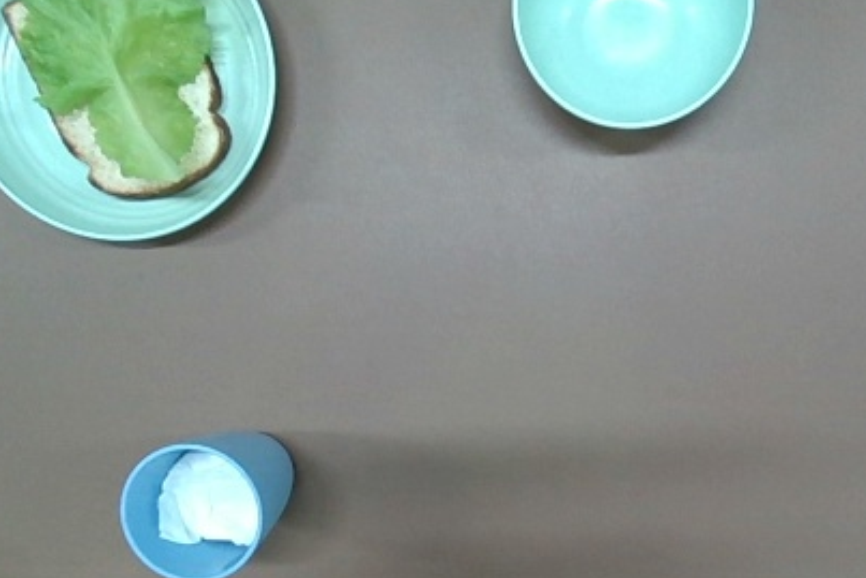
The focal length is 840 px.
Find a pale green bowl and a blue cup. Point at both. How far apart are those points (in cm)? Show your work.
Pale green bowl: at (632, 3), depth: about 51.0 cm
Blue cup: at (258, 458), depth: about 49.7 cm
Offset across the image: about 35.9 cm
Depth offset = 51.0 - 49.7 = 1.3 cm
Straight-line distance = sqrt(offset across the image^2 + depth offset^2) = sqrt(35.9^2 + 1.3^2) = 35.9 cm
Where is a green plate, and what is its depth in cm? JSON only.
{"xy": [11, 136], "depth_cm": 51.8}
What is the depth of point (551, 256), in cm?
53.9
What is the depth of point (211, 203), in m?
0.514
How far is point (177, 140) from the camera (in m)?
0.503
